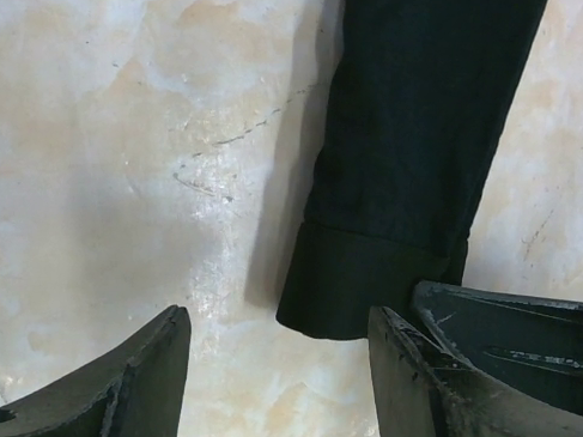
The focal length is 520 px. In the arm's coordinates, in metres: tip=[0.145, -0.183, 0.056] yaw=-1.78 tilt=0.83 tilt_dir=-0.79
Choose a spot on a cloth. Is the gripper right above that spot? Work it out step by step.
Cloth: pixel (416, 121)
Where the gripper would land: (213, 284)
Error right in the picture ≈ 0.079 m
Error up in the picture ≈ 0.059 m
Picture right, in the arm's axes = (cos(yaw), sin(yaw)) = (cos(-1.78), sin(-1.78)) = (-0.208, -0.978)
Picture up, in the arm's axes = (-sin(yaw), cos(yaw)) = (0.978, -0.208)
Move = error right × picture right + error up × picture up = 0.079 × (-0.208, -0.978) + 0.059 × (0.978, -0.208) = (0.041, -0.090) m
Target = tip + move = (0.145, -0.183) + (0.041, -0.090) = (0.186, -0.273) m
Length of the move = √(0.041² + (-0.090)²) = 0.099 m
Lined up (within 0.02 m)? 0.099 ≥ 0.02, so no
